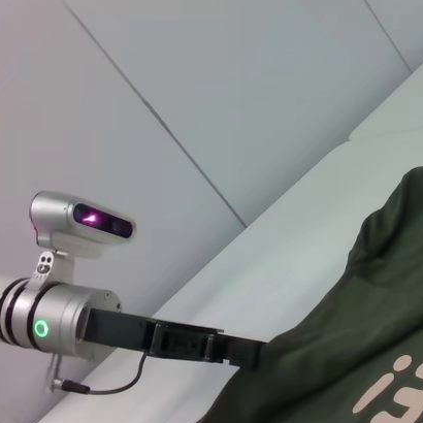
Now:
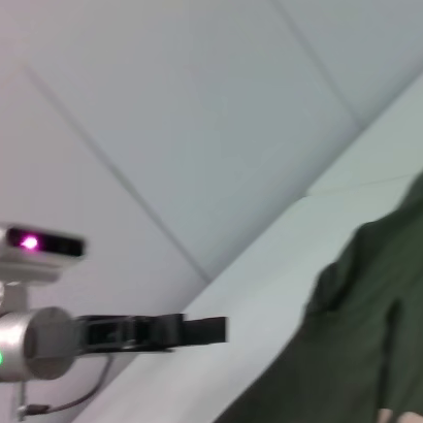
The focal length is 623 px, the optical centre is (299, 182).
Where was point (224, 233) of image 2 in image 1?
[261, 177]
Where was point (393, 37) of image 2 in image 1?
out of view
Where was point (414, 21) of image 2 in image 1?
out of view
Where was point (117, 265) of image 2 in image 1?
[152, 206]
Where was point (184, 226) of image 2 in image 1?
[220, 168]
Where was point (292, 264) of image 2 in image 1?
[333, 210]
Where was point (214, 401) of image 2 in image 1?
hidden
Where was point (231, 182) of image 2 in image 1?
[270, 124]
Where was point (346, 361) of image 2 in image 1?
[395, 312]
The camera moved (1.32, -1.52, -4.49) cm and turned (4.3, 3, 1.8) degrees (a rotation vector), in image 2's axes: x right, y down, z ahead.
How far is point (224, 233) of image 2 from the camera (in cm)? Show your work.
In image 1: (261, 177)
Lens distortion: small
Without the rotation = (261, 177) rotated by (-4.3, -3, -1.8) degrees = (229, 226)
Parallax in y = 226 - 233 = -7 px, too small to triangulate
Depth: about 100.8 cm
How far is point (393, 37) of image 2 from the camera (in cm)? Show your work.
In image 1: out of view, so can't triangulate
Depth: about 118.4 cm
